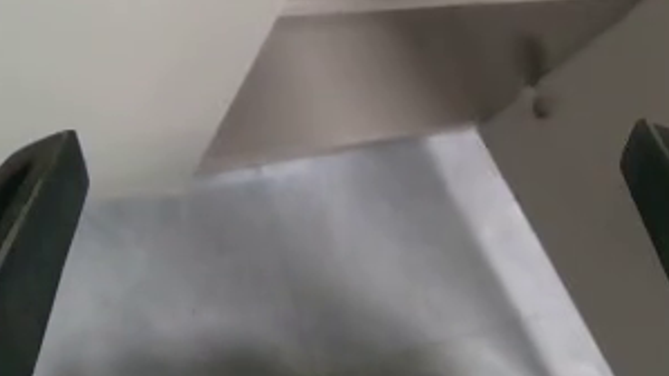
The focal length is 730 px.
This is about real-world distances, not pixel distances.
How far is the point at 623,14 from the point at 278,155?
36.7 centimetres

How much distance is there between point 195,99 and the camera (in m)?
0.56

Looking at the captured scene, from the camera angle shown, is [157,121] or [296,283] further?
[296,283]

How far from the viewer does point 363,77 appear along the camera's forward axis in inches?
33.67

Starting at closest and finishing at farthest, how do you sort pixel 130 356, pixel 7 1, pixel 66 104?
pixel 7 1
pixel 66 104
pixel 130 356

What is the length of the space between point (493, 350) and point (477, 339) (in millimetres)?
25

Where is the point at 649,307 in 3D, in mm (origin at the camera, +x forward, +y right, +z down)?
(761, 322, 122)

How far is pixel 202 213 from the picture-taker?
34.05 inches

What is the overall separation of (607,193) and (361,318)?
31.9 centimetres

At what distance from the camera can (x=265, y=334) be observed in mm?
849

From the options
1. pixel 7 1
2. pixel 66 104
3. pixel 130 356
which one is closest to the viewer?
pixel 7 1

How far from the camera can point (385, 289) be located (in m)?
0.92

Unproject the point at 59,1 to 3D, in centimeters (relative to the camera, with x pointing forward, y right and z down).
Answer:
(37.7, -14.5, -9.9)

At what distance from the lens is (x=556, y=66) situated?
0.78 metres

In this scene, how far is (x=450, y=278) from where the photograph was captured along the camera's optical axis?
0.95 m

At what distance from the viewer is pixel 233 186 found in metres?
0.89

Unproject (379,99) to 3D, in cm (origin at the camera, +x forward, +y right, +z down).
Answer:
(85.5, 5.0, -10.4)

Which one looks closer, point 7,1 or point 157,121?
point 7,1

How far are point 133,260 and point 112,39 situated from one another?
43.4cm

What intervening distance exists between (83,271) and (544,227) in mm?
525

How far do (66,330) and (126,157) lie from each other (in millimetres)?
253

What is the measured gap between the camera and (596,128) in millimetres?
750
